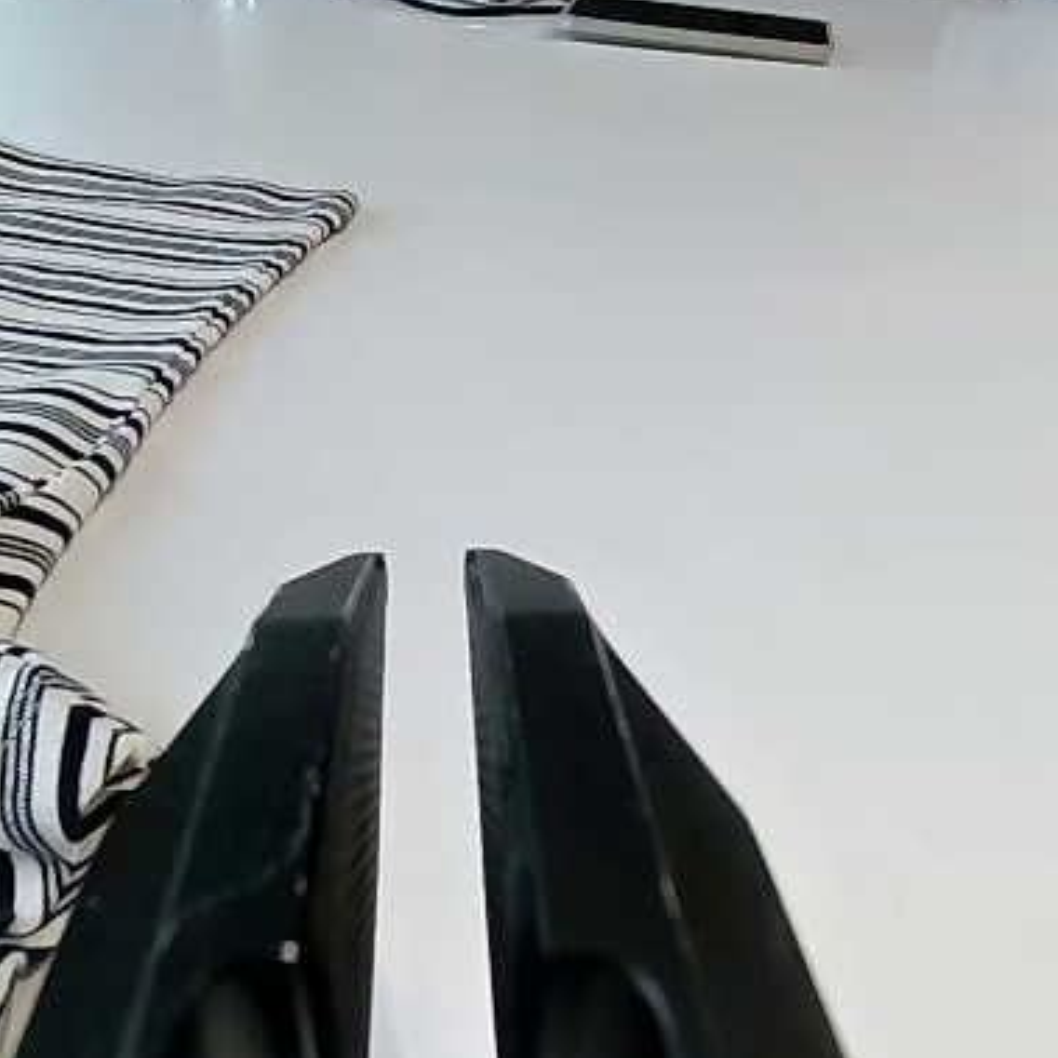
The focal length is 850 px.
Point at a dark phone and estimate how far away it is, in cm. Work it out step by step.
Position in the image: (699, 26)
Edges: (565, 14), (831, 45)
Size in pixels = √((831 - 565)² + (45 - 14)²) = 268 px
True size ≈ 15.7 cm
Distance = focal length × true size / size in pixels = 850 × 15.7 / 268 = 49.8 cm
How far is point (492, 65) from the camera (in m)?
0.477
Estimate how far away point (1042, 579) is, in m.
0.197
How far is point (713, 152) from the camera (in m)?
0.386
